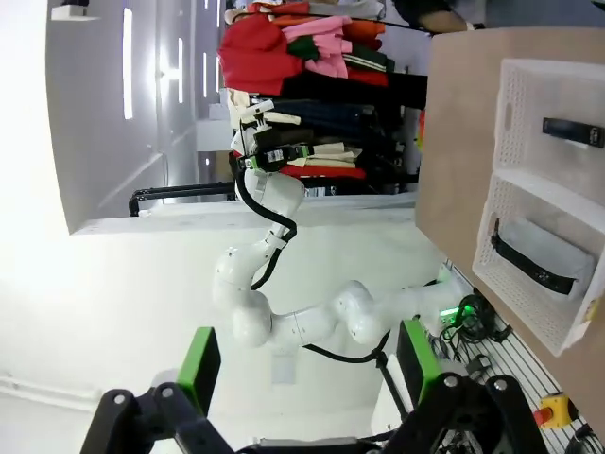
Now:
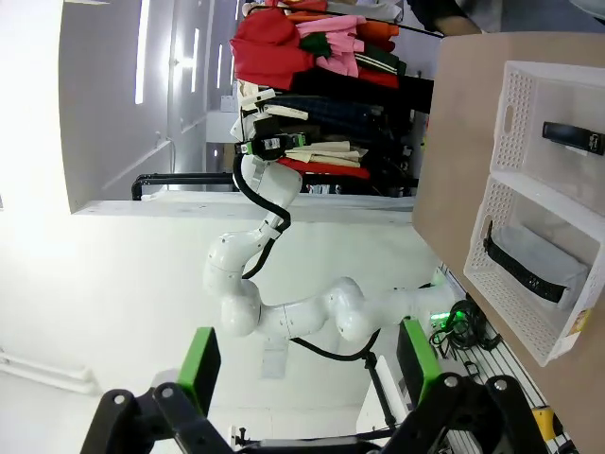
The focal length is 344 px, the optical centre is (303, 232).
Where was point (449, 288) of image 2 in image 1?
[456, 284]
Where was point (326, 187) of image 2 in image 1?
[322, 189]
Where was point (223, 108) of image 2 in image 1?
[212, 116]
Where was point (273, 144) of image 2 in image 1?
[276, 156]
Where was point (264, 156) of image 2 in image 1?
[267, 168]
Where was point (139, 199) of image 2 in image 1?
[137, 214]
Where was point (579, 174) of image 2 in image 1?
[581, 168]
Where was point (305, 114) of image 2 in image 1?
[298, 119]
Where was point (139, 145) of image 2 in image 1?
[131, 160]
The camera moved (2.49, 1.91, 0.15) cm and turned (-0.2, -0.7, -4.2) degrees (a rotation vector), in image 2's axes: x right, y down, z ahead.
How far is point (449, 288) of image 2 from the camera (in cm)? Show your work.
Same point in image 1: (456, 284)
Lens distortion: too large to triangulate
Estimated depth ≈ 103.8 cm
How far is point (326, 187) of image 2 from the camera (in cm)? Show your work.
Same point in image 1: (322, 189)
Lens distortion: small
With the camera's turn undone = (322, 189) rotated by (0.2, 0.7, 4.2) degrees = (329, 189)
Shift in x = 329 - 326 = 3 px, too small to triangulate
Estimated depth ≈ 272.0 cm
